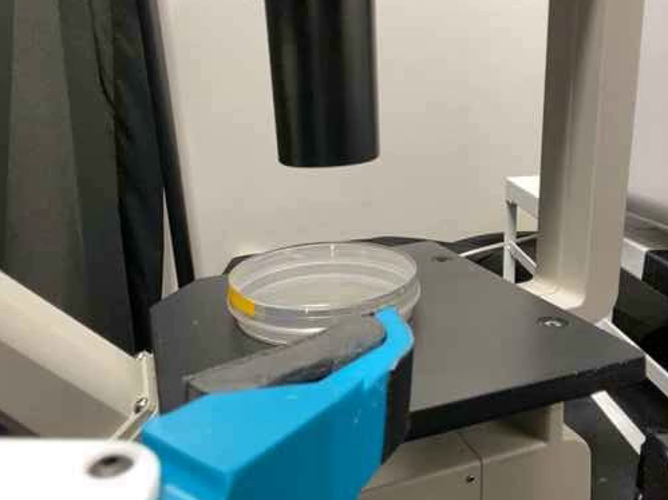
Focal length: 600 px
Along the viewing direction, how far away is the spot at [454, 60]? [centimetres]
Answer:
121.6
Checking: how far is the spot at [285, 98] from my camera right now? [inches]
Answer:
9.8
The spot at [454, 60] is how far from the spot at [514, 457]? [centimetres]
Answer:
105.6
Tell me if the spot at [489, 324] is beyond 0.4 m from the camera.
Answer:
No
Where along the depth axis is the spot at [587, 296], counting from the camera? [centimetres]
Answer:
33.2
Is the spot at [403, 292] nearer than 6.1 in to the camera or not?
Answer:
No
